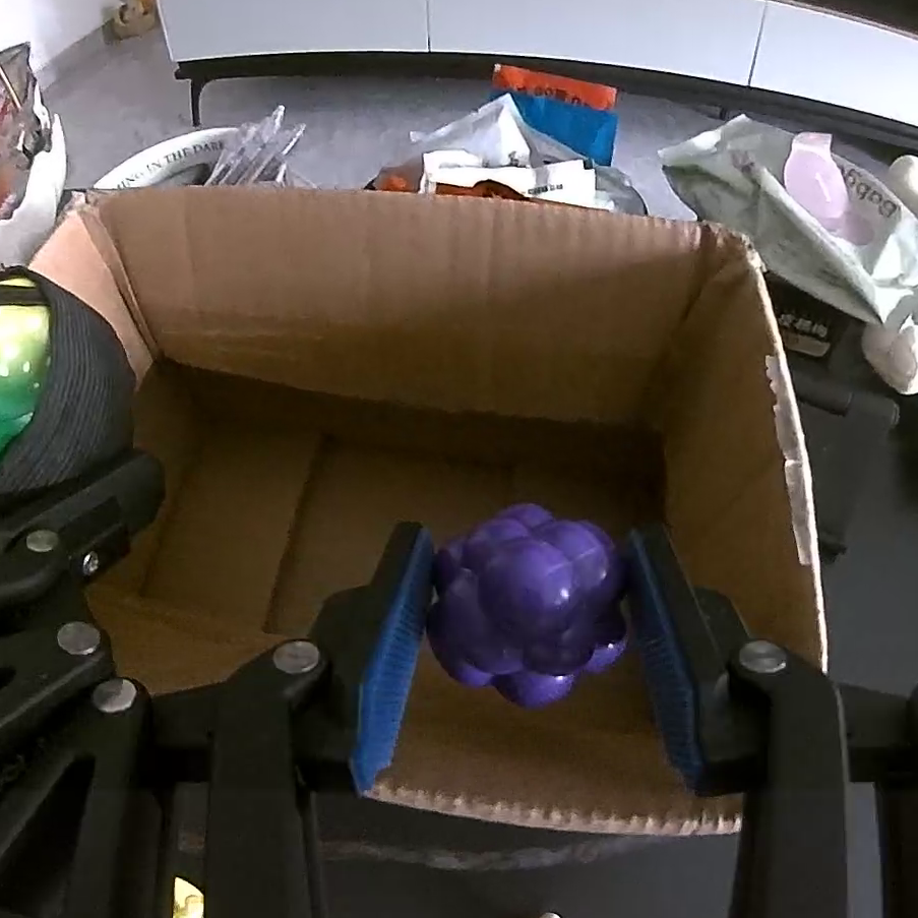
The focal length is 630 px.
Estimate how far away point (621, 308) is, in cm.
18.5
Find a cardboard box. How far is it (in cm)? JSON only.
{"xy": [345, 366], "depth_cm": 20.6}
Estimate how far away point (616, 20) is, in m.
1.043
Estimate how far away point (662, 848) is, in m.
0.185
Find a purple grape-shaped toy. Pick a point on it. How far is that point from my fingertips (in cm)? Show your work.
Where the fingertips would meet: pixel (534, 543), depth ≈ 12.9 cm
Purple grape-shaped toy: pixel (526, 614), depth ≈ 9.6 cm
Ahead = object depth − fingertip depth = 9.6 − 12.9 = -3.3 cm
Right of the fingertips ≈ -0.2 cm
Down from the fingertips ≈ 0.3 cm
Distance = √(ahead² + right² + down²) = √((-3.3)² + (-0.2)² + 0.3²) = 3.3 cm
